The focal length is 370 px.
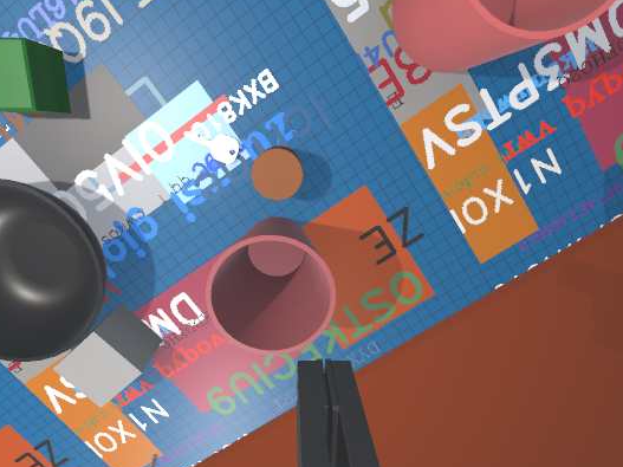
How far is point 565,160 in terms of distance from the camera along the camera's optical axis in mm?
288

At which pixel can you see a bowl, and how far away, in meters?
(6, 268), 0.281 meters

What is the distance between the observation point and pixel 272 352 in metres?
0.214

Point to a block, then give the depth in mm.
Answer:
(110, 356), 260 mm

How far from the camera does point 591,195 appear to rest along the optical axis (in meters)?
0.297

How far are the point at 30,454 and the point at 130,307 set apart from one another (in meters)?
0.187

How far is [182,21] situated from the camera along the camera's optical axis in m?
0.248

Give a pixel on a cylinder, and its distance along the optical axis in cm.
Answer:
[277,173], 24.1 cm

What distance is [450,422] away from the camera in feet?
4.017

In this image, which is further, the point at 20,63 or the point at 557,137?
the point at 557,137

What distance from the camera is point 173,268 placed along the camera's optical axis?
293mm

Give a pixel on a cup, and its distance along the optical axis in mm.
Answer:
(271, 290), 275 mm

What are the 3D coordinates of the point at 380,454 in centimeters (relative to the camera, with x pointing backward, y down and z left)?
(-124.5, 73.6, -22.5)

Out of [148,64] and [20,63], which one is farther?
[148,64]

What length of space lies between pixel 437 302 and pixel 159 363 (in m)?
0.243

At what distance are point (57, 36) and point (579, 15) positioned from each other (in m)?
0.306

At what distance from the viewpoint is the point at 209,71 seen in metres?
0.257

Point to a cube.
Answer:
(13, 75)

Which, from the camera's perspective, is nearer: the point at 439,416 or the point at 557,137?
the point at 557,137

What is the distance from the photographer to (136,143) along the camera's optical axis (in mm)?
267

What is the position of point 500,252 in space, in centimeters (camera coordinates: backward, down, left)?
(-30.5, 1.5, -15.0)

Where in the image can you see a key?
(218, 146)

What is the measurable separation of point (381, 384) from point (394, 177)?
1.039m
